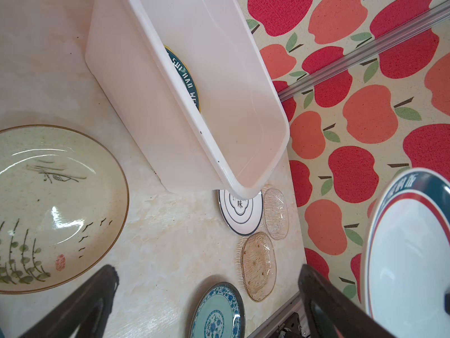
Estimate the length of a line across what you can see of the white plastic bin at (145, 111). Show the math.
Real span ≈ 27.5 cm
Opposite edges: (122, 121), (262, 60)
Span in pixels = √((262 − 122)² + (121 − 60)²) = 153 px
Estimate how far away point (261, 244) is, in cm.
52.5
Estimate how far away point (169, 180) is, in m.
0.342
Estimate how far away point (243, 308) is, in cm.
41.4
